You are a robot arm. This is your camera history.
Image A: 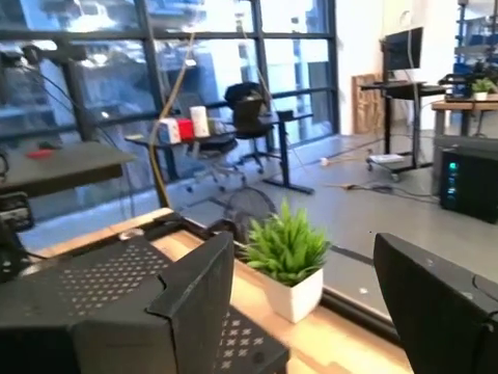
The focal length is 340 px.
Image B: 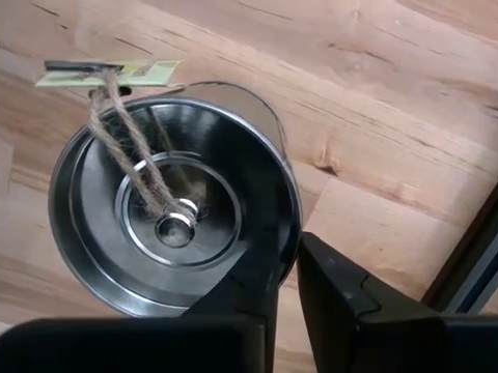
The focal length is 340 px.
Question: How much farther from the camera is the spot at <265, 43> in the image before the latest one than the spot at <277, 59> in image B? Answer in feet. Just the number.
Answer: 13.7

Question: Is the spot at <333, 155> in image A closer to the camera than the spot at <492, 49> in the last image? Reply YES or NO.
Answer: NO.

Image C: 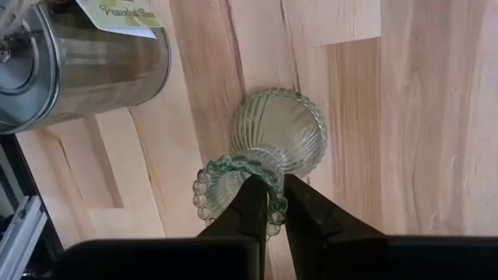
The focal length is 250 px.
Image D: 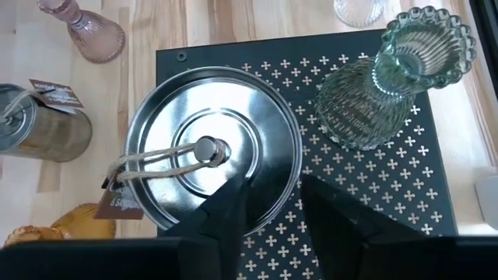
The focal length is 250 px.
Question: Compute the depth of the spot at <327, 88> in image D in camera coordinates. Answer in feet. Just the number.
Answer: 0.6

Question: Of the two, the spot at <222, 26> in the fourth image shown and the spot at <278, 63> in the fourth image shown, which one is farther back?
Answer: spot at <222, 26> in the fourth image shown

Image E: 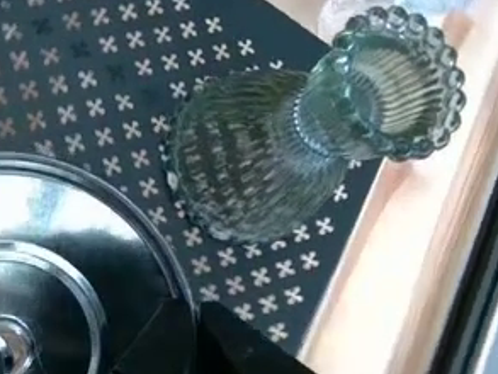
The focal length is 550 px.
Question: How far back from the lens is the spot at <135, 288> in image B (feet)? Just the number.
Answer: 0.4

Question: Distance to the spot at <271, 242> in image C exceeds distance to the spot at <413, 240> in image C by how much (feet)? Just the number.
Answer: 0.6

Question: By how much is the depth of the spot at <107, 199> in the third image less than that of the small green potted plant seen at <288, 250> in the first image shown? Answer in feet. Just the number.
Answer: 0.7

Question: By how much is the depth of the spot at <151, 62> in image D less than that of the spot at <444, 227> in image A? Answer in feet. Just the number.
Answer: 6.5

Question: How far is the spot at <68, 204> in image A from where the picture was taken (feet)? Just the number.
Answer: 10.9

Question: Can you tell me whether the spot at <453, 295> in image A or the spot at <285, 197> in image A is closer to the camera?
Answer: spot at <453, 295> in image A

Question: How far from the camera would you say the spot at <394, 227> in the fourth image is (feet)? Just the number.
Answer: 0.2

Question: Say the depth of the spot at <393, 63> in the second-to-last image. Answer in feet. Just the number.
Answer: 0.4

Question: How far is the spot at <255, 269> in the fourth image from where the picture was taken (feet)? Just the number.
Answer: 0.6

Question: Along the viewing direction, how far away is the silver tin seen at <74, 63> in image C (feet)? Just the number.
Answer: 0.4

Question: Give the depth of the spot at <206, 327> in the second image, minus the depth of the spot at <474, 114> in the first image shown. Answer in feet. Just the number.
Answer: -8.2

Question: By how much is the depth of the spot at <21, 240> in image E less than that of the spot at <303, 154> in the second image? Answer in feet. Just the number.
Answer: 0.2

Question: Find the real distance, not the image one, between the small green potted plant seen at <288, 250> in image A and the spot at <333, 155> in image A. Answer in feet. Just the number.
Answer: 13.0

